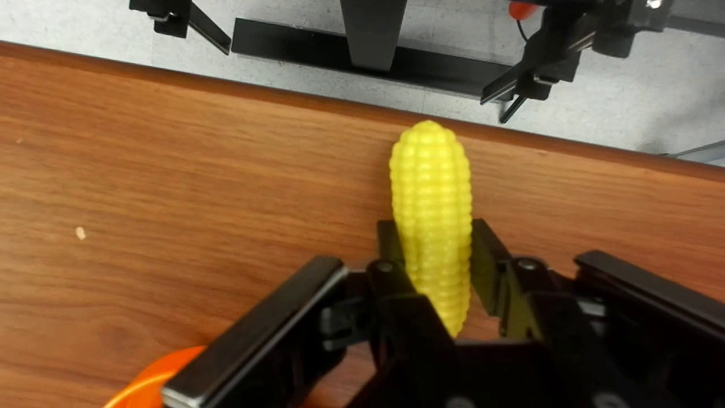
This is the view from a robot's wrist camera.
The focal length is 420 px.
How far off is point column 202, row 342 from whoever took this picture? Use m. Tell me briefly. Depth: 0.195 m.
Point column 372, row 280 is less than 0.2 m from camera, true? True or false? True.
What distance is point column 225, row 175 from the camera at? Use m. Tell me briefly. Close to 0.183 m.
